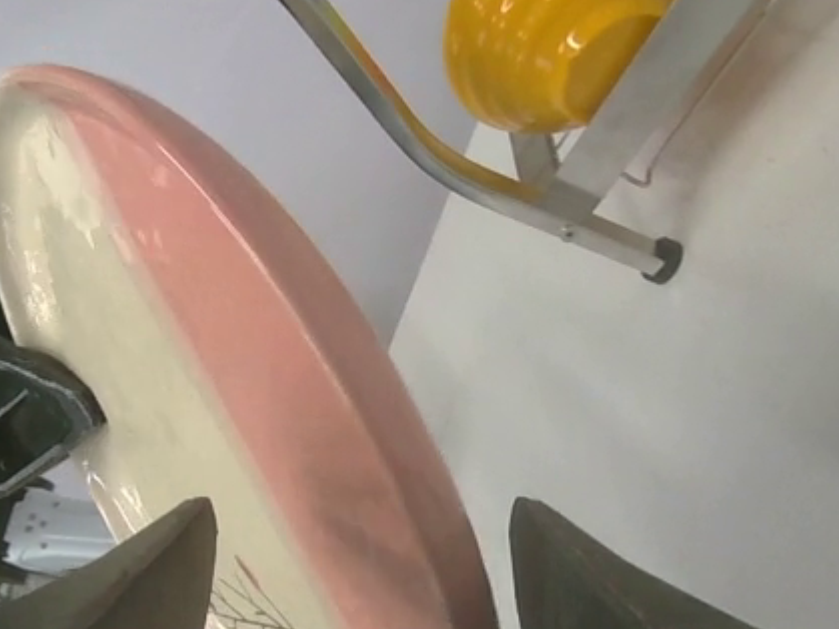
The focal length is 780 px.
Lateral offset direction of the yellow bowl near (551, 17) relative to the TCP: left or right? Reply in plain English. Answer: The answer is right.
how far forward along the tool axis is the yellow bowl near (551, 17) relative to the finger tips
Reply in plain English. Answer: Approximately 25.3 cm.
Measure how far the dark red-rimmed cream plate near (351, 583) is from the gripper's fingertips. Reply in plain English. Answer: Estimated at 1.5 cm.
